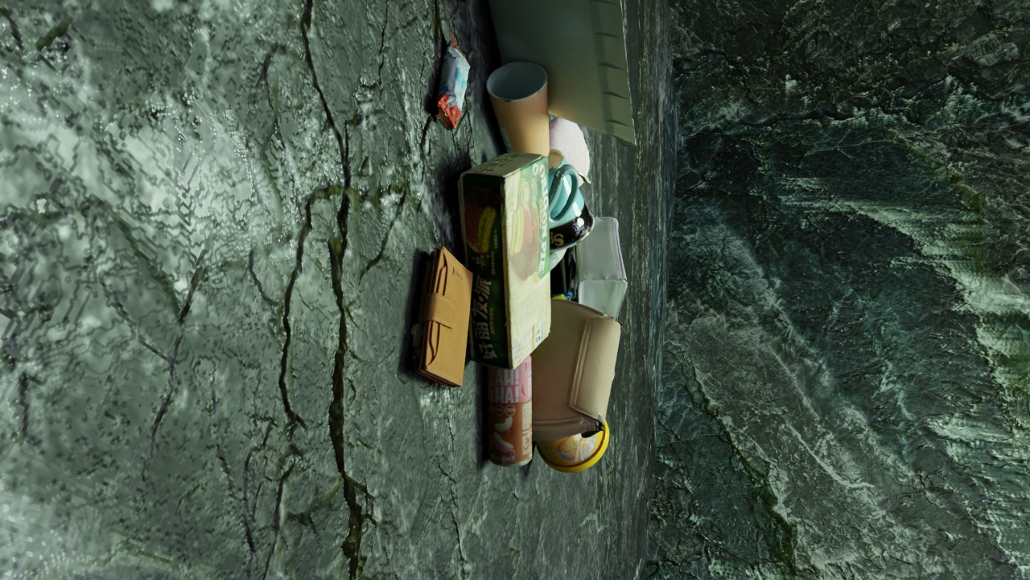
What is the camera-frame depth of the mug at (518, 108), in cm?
97.4
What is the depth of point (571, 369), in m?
1.00
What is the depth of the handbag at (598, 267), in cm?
132.5
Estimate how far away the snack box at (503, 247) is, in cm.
88.5
